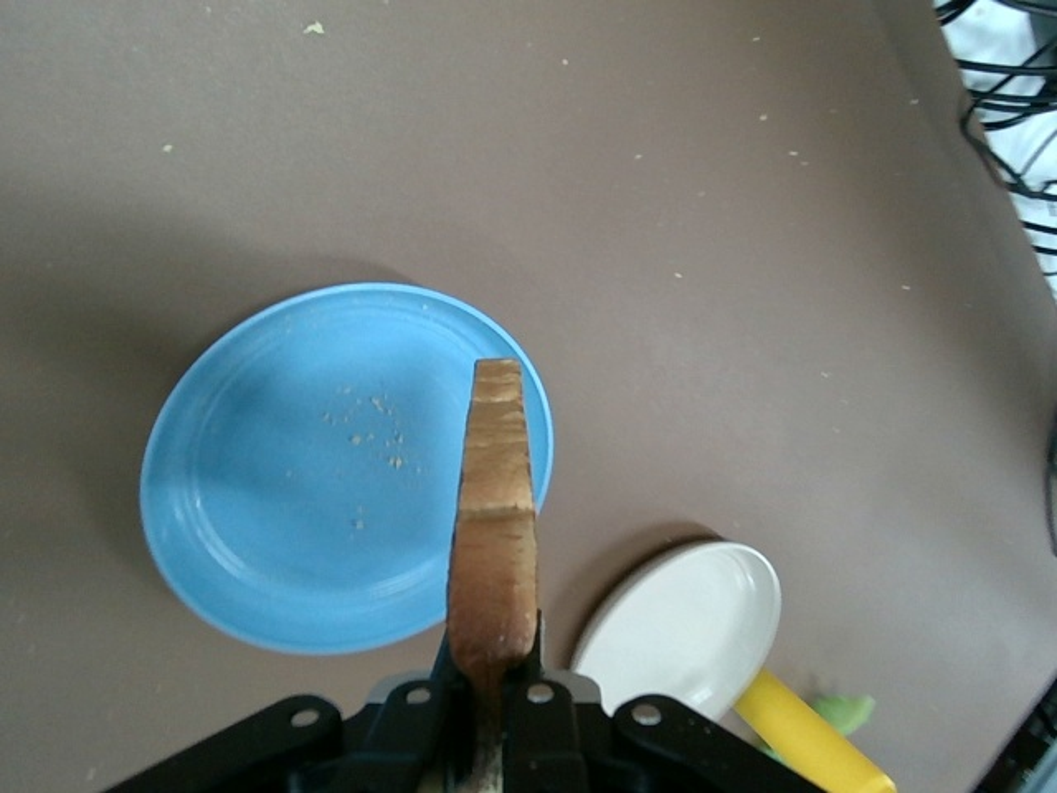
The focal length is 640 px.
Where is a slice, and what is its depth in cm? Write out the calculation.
Location: (496, 496)
Edges: (451, 560), (535, 560)
Apparent span = 535 - 451 = 84 px
True span: about 1.8 cm
Distance = focal length * true span / apparent span = 640 * 1.8 / 84 = 13.7 cm
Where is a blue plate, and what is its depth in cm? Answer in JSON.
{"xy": [298, 479], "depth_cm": 31.0}
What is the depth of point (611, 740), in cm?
10.9
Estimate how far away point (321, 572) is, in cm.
33.2
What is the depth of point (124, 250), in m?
0.25
